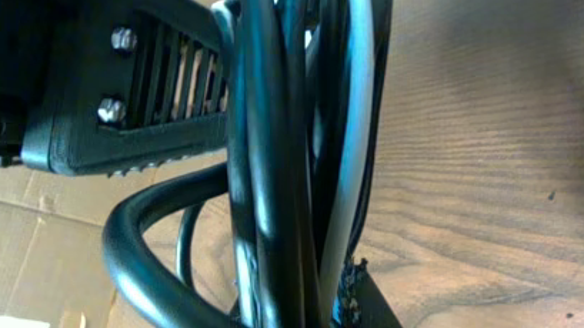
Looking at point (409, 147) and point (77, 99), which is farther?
point (409, 147)

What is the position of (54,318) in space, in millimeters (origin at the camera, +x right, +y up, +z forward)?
(-449, -293, 879)

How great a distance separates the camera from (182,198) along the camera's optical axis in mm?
92

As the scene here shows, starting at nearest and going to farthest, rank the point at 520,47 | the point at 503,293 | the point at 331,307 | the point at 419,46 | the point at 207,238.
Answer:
the point at 331,307 < the point at 503,293 < the point at 520,47 < the point at 419,46 < the point at 207,238

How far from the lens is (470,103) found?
0.25m

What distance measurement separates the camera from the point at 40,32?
0.396 feet

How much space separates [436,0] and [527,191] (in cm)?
15.6

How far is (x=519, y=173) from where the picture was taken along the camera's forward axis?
0.691 feet

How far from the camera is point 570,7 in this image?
21.2 centimetres

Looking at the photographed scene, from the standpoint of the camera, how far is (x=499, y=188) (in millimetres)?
217

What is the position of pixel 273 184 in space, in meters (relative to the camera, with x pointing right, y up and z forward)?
(-0.003, -0.003, 0.074)

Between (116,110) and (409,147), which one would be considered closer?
(116,110)

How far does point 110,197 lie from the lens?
915mm

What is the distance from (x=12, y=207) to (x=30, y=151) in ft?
2.77

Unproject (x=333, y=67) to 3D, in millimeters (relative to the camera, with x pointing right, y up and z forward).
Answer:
(8, 20, 94)

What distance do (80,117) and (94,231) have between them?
856 mm

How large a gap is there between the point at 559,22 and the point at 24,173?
35.09 inches

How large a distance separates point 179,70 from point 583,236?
0.16 meters

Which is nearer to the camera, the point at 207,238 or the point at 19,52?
the point at 19,52

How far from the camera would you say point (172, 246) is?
27.00 inches

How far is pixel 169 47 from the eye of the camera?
13.2cm

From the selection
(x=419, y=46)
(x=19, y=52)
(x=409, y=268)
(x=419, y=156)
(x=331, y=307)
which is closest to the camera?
(x=331, y=307)

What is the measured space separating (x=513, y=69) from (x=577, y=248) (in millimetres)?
96
